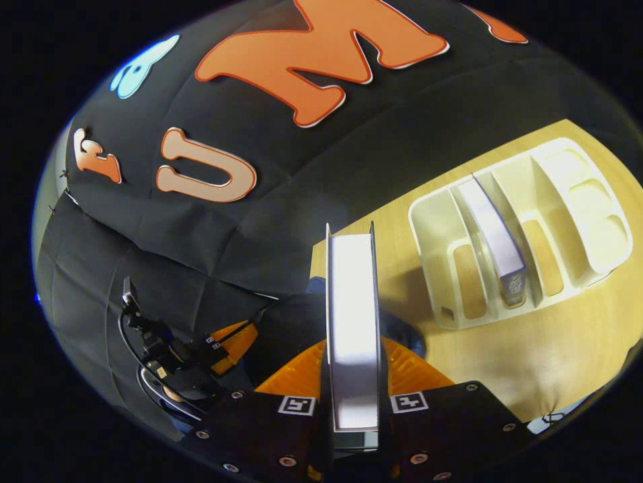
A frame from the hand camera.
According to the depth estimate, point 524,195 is 261 mm from the camera.
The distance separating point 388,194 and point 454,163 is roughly 227 mm.
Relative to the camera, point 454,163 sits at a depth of 472 mm.
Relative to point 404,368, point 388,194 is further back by 522 mm.
